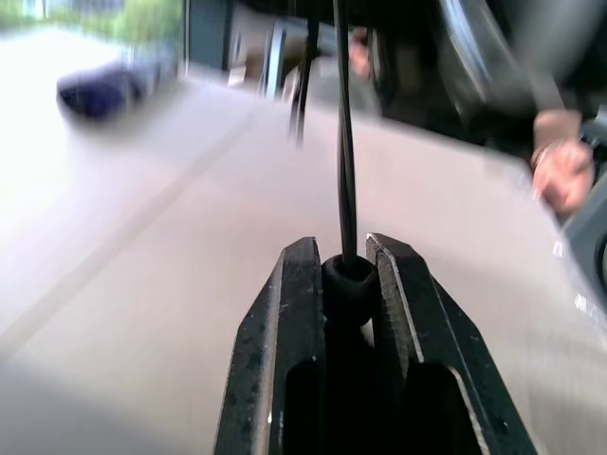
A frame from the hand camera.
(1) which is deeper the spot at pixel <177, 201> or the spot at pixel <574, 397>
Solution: the spot at pixel <177, 201>
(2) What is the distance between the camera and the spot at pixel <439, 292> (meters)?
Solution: 0.070 meters
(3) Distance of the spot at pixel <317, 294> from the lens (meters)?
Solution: 0.070 meters
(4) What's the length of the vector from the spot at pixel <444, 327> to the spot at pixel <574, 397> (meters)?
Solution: 0.246 meters
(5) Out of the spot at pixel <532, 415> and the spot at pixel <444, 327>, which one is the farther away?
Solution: the spot at pixel <532, 415>
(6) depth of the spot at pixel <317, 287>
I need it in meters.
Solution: 0.072 meters
